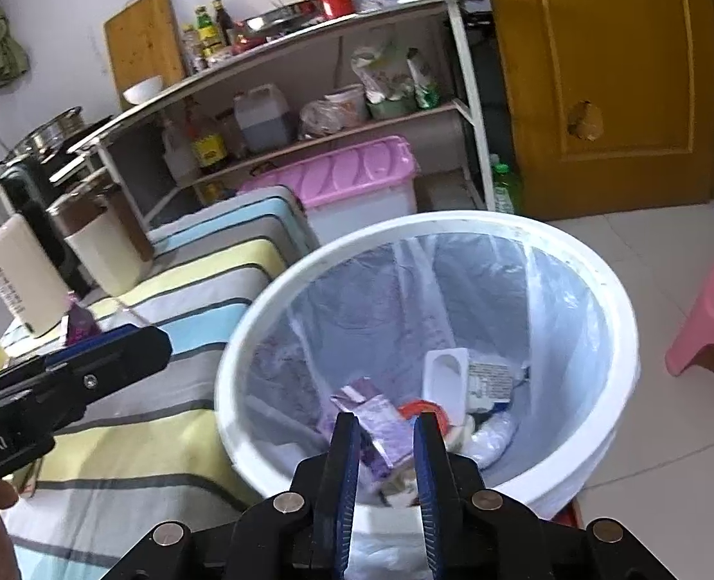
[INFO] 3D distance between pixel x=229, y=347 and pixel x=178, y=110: 123.4 cm
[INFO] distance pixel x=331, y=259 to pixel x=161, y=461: 19.1 cm
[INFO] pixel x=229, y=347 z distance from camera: 24.8 cm
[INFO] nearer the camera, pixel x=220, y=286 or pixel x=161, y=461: pixel x=161, y=461
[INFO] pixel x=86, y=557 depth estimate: 14.7 cm
